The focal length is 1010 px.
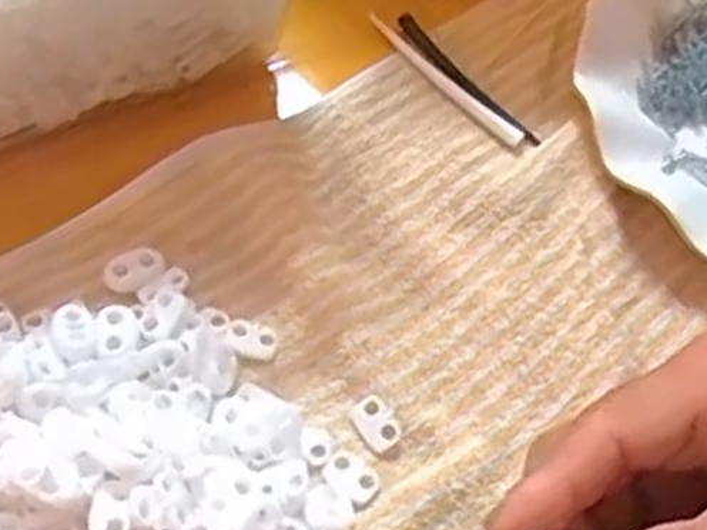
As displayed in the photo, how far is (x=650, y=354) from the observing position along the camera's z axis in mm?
377

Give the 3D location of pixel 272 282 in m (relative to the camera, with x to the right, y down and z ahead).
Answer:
(-0.030, 0.007, 0.372)

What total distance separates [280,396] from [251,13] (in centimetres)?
15.2

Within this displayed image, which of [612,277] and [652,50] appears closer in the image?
[612,277]

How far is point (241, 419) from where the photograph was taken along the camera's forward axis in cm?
33.0

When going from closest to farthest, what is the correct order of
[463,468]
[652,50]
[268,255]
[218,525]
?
[218,525] < [463,468] < [268,255] < [652,50]

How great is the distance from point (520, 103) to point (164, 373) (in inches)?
7.78

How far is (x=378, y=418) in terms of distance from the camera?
0.341m

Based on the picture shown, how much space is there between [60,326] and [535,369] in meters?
0.167

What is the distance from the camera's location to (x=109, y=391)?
31.7cm

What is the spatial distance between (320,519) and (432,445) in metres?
0.049

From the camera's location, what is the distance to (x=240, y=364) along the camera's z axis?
1.147 feet

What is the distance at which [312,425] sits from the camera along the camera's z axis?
339mm

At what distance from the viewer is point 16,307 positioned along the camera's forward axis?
13.91 inches

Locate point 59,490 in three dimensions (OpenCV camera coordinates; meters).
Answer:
(-0.085, 0.066, 0.290)

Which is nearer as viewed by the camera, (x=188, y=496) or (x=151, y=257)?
(x=188, y=496)

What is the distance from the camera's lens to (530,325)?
374 mm

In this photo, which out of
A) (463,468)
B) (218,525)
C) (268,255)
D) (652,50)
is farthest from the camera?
(652,50)

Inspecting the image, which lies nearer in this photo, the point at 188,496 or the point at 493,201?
the point at 188,496

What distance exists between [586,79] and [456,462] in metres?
0.174

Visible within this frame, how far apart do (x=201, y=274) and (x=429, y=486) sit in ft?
0.376

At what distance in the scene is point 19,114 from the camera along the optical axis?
0.377 m

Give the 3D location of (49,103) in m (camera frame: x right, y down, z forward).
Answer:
(-0.115, -0.061, 0.378)
